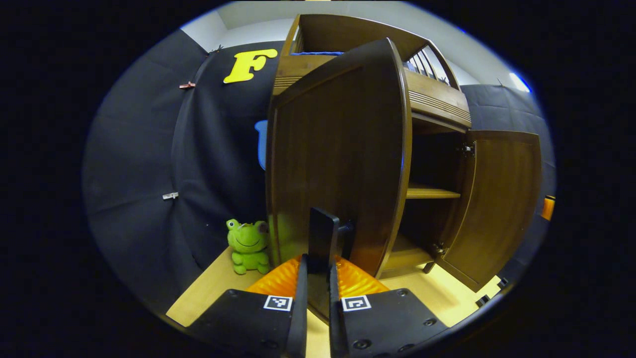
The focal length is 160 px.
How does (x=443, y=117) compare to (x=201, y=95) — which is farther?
(x=201, y=95)

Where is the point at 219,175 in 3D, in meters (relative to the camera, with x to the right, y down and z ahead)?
(-0.511, -0.034, 0.727)

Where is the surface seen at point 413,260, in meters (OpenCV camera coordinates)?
(0.342, 0.316, 0.419)

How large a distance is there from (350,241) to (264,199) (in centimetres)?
71.5

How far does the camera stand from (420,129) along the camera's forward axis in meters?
0.447

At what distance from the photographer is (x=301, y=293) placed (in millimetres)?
67

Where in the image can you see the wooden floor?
(208, 291)

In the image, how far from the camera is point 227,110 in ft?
2.179

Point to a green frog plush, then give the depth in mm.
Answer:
[248,246], 446 mm

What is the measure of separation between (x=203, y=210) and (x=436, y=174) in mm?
1149

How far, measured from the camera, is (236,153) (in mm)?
718

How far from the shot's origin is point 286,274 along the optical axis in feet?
0.301

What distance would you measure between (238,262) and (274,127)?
0.495 m

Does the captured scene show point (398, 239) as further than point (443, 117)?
Yes

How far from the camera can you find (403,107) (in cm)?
8.8

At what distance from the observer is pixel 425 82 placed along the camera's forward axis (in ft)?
0.895

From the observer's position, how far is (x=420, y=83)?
0.275 meters

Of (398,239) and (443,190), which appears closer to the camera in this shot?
(443,190)

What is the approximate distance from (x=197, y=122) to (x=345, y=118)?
2.942 ft
